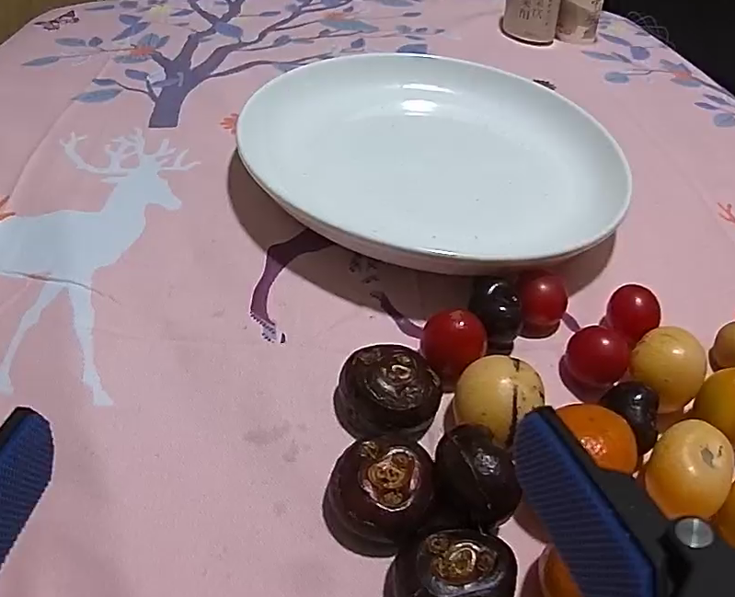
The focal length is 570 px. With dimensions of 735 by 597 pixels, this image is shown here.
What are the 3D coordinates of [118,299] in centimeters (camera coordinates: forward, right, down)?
(26.7, -12.6, 0.2)

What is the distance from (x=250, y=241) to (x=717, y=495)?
269 mm

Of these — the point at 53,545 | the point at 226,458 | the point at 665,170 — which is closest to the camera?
the point at 53,545

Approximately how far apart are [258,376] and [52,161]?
0.239 metres

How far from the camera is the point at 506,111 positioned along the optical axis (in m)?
0.425

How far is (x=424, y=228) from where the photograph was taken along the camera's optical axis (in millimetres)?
321

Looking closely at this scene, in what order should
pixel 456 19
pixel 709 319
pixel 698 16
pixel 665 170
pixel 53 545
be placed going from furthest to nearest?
pixel 698 16 > pixel 456 19 > pixel 665 170 > pixel 709 319 > pixel 53 545

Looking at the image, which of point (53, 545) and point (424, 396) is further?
point (424, 396)

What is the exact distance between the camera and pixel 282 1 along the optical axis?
63.3 centimetres

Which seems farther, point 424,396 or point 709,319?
point 709,319

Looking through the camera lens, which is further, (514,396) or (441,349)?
(441,349)

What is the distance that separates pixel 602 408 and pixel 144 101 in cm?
40.7

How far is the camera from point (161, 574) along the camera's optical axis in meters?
0.176

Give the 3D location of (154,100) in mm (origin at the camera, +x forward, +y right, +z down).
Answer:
(425, -174, -164)

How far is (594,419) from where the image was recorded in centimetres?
20.2

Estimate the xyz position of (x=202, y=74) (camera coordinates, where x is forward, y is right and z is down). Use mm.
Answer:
(465, -145, -201)

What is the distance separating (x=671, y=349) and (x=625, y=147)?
26.4cm

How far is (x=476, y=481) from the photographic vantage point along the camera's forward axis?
188 millimetres

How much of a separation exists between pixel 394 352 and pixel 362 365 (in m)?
0.016

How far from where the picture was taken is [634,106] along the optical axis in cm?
50.1

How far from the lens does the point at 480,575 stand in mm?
171

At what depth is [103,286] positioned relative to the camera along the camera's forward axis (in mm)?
273

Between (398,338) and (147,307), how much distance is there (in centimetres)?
12.5
